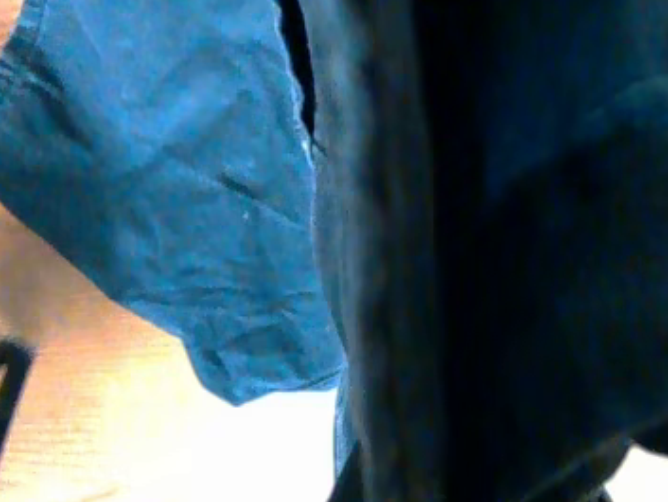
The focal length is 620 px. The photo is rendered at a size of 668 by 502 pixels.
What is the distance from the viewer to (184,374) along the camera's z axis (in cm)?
40.0

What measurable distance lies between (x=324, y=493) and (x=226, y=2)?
0.941ft

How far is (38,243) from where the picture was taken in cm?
41.7

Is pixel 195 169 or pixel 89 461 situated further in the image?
pixel 89 461

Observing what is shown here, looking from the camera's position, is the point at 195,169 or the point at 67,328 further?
the point at 67,328

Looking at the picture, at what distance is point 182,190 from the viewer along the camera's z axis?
0.36 meters

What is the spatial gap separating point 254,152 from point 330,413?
0.16 metres

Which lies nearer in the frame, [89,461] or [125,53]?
[125,53]

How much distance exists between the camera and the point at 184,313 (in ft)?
1.25

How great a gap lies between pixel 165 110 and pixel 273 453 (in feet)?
0.70

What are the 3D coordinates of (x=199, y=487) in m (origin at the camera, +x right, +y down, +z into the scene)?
(-0.085, 0.154, 0.422)

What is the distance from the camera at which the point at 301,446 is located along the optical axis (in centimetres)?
38.2

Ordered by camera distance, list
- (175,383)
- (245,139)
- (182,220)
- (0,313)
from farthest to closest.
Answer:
(0,313) > (175,383) > (182,220) > (245,139)

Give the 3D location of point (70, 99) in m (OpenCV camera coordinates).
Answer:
(-0.149, -0.088, 0.376)

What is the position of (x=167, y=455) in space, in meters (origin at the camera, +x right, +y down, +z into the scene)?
(-0.106, 0.133, 0.425)

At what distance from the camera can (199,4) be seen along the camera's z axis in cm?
32.6

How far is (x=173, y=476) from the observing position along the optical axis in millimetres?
428

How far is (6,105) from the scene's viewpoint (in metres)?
0.39

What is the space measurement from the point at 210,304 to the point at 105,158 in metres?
0.10

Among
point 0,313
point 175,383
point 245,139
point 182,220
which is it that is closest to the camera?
point 245,139

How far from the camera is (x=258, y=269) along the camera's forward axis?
0.36 meters

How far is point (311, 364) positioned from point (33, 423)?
0.744ft

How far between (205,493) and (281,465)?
6.4 centimetres
